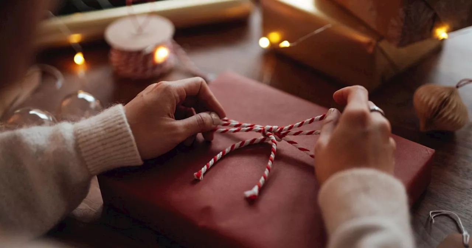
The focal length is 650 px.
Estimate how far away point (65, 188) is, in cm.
64.8
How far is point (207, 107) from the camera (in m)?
0.697
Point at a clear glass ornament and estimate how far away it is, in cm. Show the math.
Pixel: (30, 118)
Endpoints: (6, 120), (54, 116)
Span in the image = sqrt((54 - 6)^2 + (120 - 116)^2) = 48 px
Real span: about 5.5 cm
Depth = focal length * real span / span in the image = 650 * 5.5 / 48 = 74.5 cm
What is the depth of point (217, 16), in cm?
94.9
